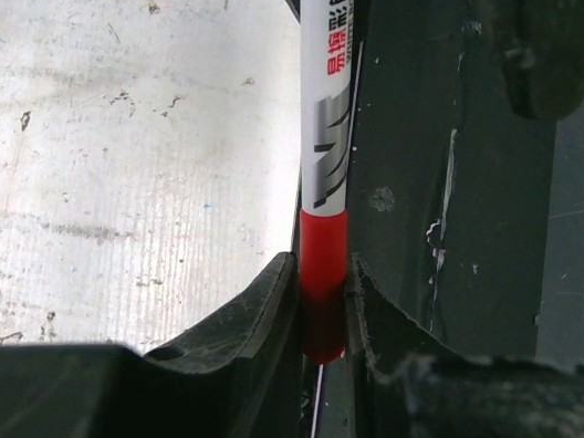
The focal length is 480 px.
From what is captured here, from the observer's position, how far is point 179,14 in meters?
0.287

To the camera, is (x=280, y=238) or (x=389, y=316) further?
(x=280, y=238)

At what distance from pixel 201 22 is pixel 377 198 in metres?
0.149

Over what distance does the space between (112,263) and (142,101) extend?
0.094 meters

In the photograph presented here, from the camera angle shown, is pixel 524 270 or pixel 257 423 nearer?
pixel 257 423

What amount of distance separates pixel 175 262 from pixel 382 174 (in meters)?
0.133

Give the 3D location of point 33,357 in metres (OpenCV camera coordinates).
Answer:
(-0.018, 0.010, 0.035)

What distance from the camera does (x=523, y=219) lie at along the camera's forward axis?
293mm

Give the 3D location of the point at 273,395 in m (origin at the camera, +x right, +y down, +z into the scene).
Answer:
(-0.003, 0.031, 0.084)

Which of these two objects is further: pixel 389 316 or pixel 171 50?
pixel 171 50

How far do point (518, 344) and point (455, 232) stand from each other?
0.081m

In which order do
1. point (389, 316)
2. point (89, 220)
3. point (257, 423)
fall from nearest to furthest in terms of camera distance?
1. point (257, 423)
2. point (389, 316)
3. point (89, 220)

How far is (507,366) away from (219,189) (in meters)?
0.260

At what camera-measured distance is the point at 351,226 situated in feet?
0.947

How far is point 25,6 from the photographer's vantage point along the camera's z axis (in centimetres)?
28.2

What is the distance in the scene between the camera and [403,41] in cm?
29.5

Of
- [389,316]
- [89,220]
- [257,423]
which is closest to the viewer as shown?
[257,423]

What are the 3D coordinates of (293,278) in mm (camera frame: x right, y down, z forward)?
(1, 15, 121)

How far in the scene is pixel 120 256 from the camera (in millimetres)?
280

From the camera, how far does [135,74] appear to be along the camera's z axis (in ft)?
0.932

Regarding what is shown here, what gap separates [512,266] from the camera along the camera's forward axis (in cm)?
29.1

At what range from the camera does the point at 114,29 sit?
284mm

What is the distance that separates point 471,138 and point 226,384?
10.88 inches
